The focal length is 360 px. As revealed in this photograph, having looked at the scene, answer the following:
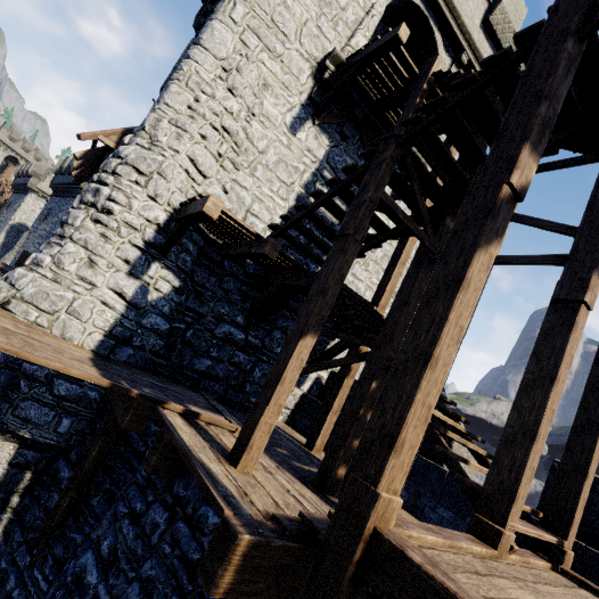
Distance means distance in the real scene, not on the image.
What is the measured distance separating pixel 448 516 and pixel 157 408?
5.34m

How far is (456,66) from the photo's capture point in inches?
515

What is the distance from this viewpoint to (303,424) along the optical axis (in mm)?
10183

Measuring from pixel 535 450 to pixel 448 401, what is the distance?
8.12ft

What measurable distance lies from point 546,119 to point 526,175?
55cm

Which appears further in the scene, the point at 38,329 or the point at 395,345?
the point at 38,329

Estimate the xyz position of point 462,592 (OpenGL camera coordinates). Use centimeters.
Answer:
(89, -160, -191)

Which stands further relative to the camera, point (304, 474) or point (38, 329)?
point (38, 329)

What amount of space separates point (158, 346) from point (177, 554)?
487cm

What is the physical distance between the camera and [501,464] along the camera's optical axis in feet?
12.4

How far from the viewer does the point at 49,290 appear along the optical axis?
6.90 meters

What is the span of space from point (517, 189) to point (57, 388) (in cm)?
759

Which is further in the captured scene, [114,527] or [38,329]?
[38,329]

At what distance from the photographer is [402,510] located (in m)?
6.66

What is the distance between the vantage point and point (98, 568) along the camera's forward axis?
178 inches

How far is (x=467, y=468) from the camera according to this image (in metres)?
7.49

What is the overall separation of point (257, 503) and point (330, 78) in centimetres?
1032

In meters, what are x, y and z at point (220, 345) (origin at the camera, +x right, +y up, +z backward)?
(-1.93, -1.15, -8.91)

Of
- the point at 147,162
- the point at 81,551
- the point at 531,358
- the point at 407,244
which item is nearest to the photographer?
the point at 531,358

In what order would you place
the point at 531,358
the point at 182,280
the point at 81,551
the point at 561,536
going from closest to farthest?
the point at 531,358 < the point at 561,536 < the point at 81,551 < the point at 182,280

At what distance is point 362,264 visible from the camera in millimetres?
11707

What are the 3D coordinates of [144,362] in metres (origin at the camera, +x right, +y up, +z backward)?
(-3.37, -1.39, -7.94)

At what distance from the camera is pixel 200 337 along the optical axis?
8.72 m
